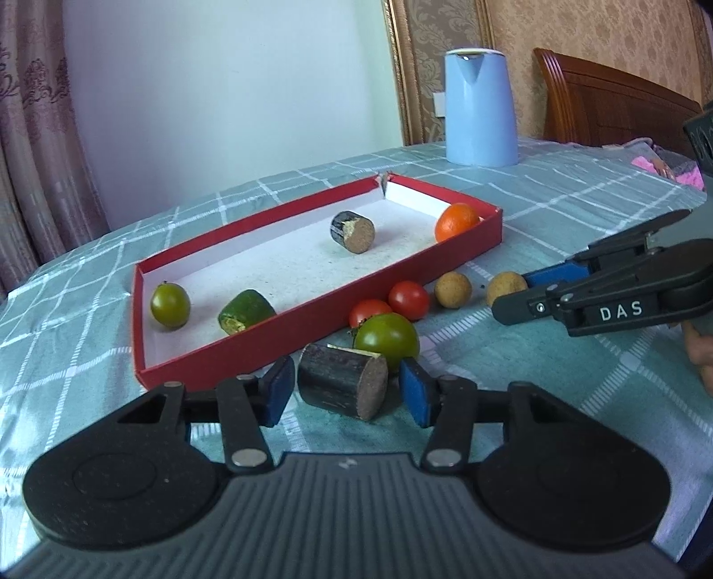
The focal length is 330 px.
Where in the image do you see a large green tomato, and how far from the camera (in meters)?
(387,341), 0.170 meters

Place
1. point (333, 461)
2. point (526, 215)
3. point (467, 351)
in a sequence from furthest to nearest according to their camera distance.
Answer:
1. point (526, 215)
2. point (467, 351)
3. point (333, 461)

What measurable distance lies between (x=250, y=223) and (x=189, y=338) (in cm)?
16.0

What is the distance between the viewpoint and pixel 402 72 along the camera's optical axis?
0.936m

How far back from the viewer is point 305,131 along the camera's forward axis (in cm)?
110.3

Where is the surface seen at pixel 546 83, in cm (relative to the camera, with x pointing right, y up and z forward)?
(83.8, 83.4, 102.8)

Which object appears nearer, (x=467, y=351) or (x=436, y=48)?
(x=467, y=351)

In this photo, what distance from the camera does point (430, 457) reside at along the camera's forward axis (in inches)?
2.39

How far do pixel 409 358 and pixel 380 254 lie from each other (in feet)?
0.591

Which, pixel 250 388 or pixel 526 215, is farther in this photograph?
pixel 526 215

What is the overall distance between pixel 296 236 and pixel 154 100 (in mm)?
1059

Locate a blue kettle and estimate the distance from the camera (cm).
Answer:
[481,107], 50.9 cm

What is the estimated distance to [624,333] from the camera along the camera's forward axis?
15.5 cm

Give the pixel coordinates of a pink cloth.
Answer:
(691, 178)

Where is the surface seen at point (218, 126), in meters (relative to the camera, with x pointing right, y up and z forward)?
(-0.462, 0.559, 1.038)

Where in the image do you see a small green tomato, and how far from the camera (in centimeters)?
(170, 306), 23.0 centimeters

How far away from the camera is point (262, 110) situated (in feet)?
3.410

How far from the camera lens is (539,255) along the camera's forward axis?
26.6 cm

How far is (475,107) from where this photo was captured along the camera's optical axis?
20.30 inches

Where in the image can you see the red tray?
(312, 330)

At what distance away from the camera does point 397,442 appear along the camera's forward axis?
13.7 centimetres

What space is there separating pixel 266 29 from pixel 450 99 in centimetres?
79.1

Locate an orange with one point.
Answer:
(457, 222)
